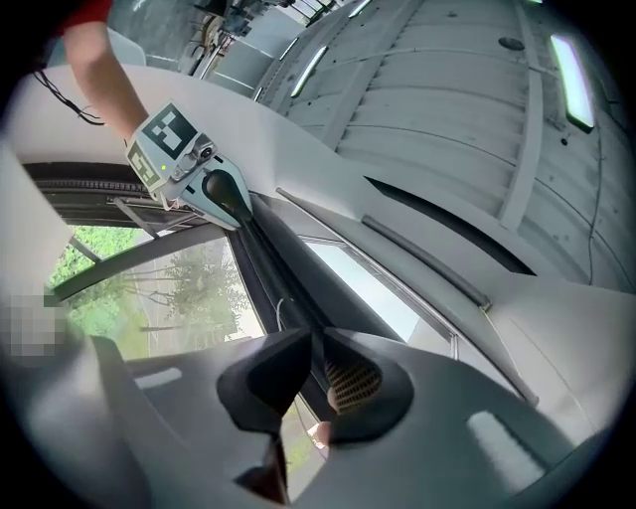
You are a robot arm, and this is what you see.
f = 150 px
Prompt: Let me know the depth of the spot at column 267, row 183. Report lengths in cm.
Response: ~43.3 centimeters

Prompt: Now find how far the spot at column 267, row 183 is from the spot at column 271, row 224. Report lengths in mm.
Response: ~235 millimeters

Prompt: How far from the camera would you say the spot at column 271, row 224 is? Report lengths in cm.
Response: ~27.7 centimeters

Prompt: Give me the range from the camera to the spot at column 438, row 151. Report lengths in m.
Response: ~0.810 meters

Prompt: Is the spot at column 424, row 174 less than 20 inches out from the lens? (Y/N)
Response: N

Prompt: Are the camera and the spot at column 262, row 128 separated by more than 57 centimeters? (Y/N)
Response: N

